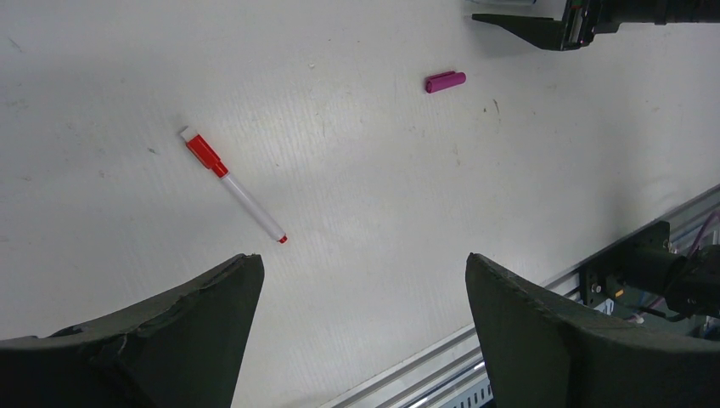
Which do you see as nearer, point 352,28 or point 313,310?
point 352,28

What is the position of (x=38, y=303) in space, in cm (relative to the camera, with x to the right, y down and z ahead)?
(-22.2, 6.5, 24.8)

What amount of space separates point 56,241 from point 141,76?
12.5 cm

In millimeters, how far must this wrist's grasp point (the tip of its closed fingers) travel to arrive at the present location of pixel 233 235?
178

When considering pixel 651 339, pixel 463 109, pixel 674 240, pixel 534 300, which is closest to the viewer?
pixel 651 339

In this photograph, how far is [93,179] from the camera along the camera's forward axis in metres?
0.247

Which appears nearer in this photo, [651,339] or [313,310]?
[651,339]

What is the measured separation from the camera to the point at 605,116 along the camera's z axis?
1.504 feet

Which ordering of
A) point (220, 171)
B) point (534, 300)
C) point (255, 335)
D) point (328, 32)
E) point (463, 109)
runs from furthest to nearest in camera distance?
point (463, 109) → point (255, 335) → point (328, 32) → point (220, 171) → point (534, 300)

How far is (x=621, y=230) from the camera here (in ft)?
1.714

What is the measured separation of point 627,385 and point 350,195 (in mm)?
283

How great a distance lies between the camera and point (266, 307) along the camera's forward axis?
12.50 inches

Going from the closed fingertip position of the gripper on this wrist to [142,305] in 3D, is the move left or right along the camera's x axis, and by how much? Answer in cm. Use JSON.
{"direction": "left", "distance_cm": 5.1}

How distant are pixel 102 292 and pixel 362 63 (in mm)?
266

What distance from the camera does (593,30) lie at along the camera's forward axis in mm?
289

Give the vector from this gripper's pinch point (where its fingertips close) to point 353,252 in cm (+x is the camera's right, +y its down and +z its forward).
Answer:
(-0.9, 2.4, 19.4)

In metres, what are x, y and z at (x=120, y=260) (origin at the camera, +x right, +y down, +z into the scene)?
(-0.176, 0.039, 0.264)

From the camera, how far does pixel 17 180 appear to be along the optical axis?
0.756 feet

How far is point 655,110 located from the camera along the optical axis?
1.636ft

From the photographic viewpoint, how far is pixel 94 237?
0.833 ft

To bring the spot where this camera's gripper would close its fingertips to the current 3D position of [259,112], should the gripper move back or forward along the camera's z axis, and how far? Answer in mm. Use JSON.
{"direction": "forward", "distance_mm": 135}

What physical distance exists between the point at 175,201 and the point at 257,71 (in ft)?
0.375

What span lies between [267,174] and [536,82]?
11.96 inches

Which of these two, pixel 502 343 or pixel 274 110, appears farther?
pixel 274 110

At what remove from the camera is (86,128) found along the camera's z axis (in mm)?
240

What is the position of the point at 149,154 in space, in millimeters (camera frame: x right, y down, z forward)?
(-152, -37, 258)

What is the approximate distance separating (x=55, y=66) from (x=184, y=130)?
8.0 centimetres
